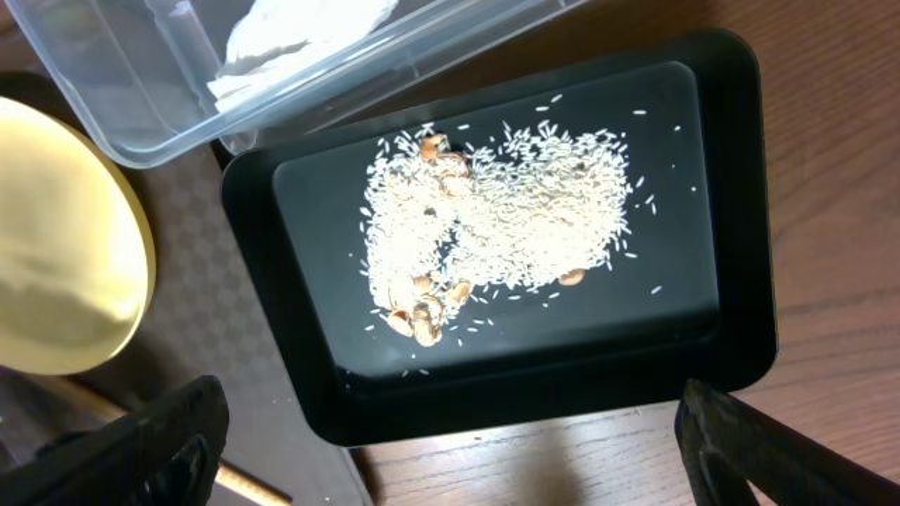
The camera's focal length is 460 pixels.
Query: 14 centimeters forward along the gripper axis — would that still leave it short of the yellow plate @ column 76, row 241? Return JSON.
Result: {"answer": true}
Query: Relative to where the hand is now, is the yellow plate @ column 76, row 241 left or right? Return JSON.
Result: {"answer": "left"}
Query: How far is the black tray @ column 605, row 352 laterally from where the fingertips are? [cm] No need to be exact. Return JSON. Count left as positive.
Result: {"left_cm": -10}
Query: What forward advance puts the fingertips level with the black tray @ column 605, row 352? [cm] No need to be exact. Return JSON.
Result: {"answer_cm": 17}
